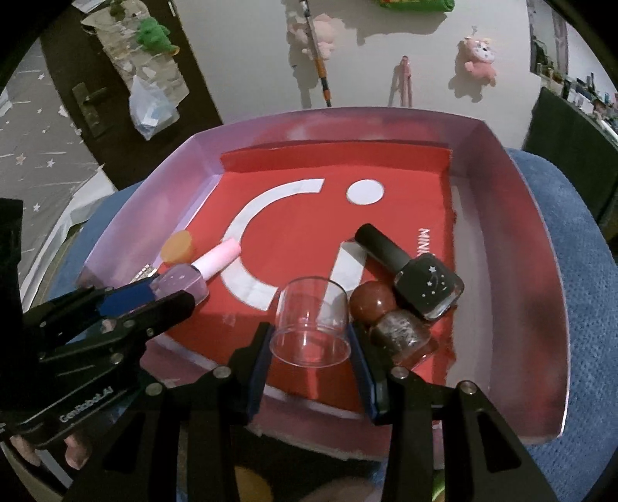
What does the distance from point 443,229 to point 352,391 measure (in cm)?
13.1

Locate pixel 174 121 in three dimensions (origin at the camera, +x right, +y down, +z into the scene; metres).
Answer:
(-0.588, -0.637, 0.756)

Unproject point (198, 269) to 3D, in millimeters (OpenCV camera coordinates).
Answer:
(-82, 1, 161)

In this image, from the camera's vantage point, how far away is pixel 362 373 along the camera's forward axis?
8.4 centimetres

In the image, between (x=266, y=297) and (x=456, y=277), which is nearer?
(x=456, y=277)

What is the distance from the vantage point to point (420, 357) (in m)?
0.100

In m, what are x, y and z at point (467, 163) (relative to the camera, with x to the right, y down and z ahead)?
(0.138, -0.092, 0.160)

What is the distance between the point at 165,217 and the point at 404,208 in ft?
0.791

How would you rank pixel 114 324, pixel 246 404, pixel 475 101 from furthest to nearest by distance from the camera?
pixel 475 101 > pixel 114 324 > pixel 246 404

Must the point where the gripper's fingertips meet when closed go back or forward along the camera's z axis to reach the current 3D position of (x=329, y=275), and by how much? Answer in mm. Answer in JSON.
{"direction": "forward", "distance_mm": 33}

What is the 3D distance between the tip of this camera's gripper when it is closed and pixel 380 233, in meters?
0.077

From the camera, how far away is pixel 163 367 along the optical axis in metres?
0.138

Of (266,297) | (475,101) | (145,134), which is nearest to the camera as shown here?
(266,297)

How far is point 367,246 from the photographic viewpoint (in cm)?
15.2

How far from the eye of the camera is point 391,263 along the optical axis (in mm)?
138

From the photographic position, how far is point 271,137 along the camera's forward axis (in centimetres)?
21.0

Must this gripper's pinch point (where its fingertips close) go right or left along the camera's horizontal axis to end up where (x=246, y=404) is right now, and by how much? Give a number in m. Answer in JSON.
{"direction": "left", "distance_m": 0.022}

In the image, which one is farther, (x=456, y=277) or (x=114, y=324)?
(x=456, y=277)

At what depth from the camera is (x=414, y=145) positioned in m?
0.174

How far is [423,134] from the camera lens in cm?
16.4

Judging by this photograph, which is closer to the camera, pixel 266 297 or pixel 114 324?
pixel 114 324

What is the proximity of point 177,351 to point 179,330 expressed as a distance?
1.7 centimetres

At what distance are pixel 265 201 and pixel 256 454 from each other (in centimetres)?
20.9

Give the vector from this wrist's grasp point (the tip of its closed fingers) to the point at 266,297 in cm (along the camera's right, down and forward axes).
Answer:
(-3.2, -1.6, 3.5)

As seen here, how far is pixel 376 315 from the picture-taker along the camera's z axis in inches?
4.64

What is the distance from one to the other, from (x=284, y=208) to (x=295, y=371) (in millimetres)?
140

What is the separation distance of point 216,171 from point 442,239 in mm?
267
